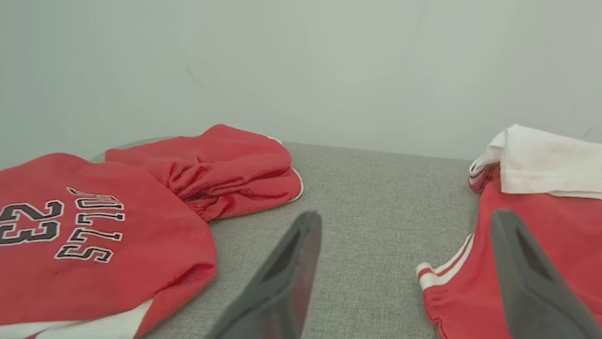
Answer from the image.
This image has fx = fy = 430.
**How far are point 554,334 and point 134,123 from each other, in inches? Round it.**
28 inches

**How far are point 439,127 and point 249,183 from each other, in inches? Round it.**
14 inches

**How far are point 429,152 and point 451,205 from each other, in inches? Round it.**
12 inches

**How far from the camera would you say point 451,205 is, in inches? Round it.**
13 inches

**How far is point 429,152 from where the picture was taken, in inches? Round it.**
24 inches

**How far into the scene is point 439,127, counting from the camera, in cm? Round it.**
60 centimetres

